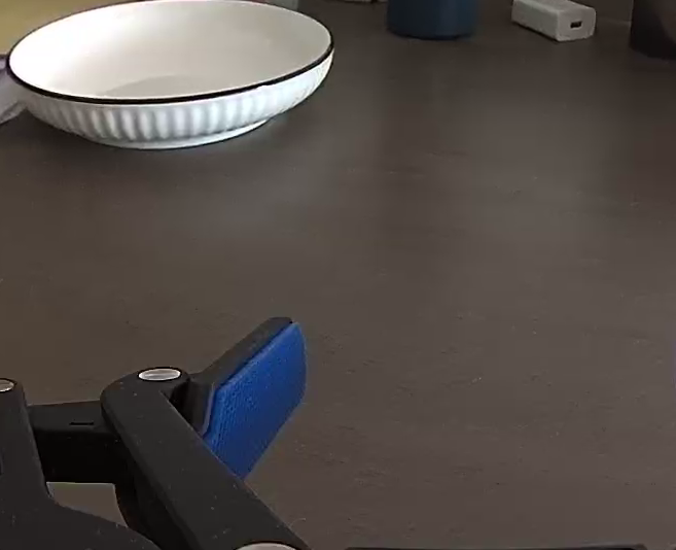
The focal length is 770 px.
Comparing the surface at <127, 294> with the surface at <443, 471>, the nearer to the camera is the surface at <443, 471>.
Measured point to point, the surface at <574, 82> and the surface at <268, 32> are 19.0 centimeters apart.
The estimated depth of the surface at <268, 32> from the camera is 43.9 centimeters.
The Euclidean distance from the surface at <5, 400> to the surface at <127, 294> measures 17.0 centimeters.
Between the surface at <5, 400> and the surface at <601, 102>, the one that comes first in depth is the surface at <5, 400>.
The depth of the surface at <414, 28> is 51.1 centimeters.
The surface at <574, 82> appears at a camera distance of 44.8 centimeters.
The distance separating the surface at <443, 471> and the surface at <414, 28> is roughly 38.3 centimeters.
